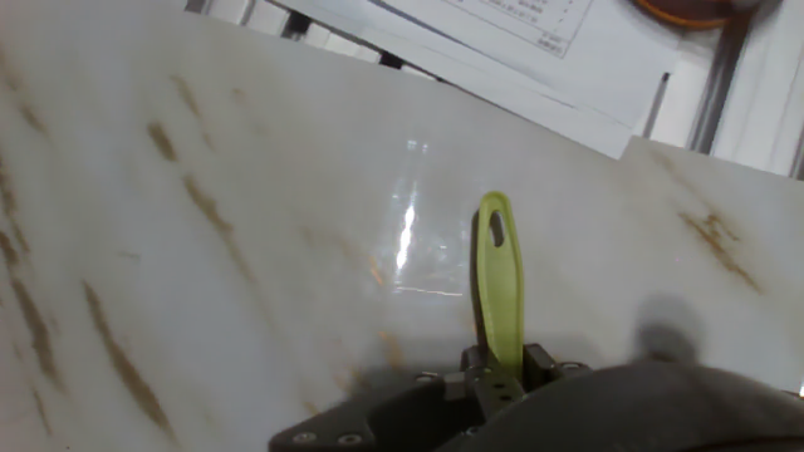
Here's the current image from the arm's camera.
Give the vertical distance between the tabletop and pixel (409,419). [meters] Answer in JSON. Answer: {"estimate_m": 0.103}
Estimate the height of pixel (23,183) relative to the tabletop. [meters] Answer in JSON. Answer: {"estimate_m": 0.000}
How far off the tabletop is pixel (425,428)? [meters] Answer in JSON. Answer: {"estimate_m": 0.098}
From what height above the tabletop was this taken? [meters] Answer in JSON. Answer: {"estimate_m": 0.234}
